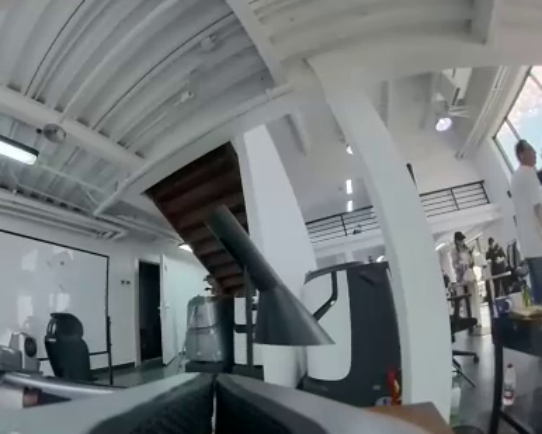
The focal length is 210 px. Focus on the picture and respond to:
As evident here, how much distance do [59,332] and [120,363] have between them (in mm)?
2504

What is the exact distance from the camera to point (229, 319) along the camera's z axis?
2368 millimetres

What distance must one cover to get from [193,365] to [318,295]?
183.8cm

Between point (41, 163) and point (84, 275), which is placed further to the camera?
point (41, 163)

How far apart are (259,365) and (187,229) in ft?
6.623

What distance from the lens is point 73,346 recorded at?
0.654 metres

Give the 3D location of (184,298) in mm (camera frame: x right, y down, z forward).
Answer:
(-1558, 1472, 3454)

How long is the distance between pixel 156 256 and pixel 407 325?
156.17 inches

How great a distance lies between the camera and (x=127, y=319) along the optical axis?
105.19 inches

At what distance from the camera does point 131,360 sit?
7.945 ft

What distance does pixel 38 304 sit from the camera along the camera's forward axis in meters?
0.825

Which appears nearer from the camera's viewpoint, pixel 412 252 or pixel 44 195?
pixel 412 252

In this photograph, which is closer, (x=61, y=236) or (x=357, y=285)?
(x=357, y=285)

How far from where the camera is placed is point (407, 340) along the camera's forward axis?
0.870 m

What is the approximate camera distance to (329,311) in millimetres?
1428

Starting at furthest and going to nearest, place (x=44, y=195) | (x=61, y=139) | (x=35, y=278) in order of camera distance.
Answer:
(x=44, y=195), (x=61, y=139), (x=35, y=278)

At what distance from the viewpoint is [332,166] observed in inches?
294.17

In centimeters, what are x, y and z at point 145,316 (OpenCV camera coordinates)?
(-216.2, 169.6, 296.7)

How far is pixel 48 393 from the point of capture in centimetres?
5.9

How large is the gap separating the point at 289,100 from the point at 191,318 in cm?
259.2

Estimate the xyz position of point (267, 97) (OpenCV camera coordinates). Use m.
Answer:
(0.005, -0.965, 1.708)

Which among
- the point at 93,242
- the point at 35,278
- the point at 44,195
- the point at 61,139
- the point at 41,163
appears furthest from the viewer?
the point at 93,242

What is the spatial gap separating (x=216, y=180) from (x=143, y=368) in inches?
120.77
